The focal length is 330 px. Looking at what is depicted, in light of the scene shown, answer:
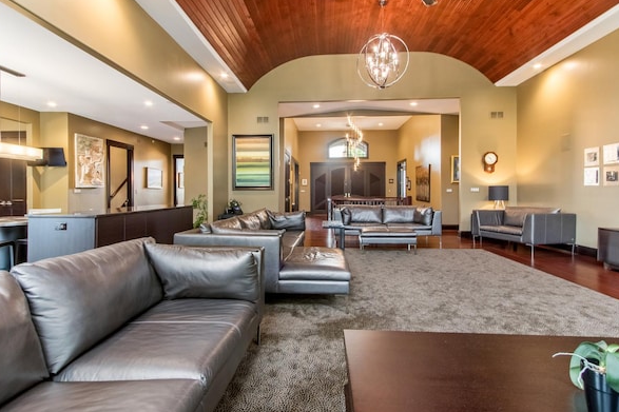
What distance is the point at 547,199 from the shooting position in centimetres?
670

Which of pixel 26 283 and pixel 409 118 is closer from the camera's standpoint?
pixel 26 283

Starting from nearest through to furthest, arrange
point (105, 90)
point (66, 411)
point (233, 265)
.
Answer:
point (66, 411) → point (233, 265) → point (105, 90)

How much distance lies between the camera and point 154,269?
210 cm

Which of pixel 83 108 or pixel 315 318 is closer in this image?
pixel 315 318

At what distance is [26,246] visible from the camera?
3.87 m

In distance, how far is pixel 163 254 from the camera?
6.98ft

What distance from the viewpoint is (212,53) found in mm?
5801

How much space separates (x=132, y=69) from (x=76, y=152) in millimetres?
3591

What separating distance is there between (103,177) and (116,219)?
4339 mm

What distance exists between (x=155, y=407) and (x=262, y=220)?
4433 mm

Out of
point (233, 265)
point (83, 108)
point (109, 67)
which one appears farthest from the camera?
point (83, 108)

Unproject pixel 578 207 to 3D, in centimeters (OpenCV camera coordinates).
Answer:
(479, 2, 588)

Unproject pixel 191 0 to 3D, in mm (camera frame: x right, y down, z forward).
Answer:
(-1567, -2728, 4442)

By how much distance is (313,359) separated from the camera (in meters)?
2.14

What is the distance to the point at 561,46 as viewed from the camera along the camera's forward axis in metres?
5.74

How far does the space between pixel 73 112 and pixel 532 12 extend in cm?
836

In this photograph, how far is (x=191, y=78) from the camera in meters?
6.00

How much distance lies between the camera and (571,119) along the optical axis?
6.04 meters

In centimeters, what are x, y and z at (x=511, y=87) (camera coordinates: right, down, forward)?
(470, -274, 771)

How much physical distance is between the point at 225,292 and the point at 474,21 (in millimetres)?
6492

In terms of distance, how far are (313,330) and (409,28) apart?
243 inches
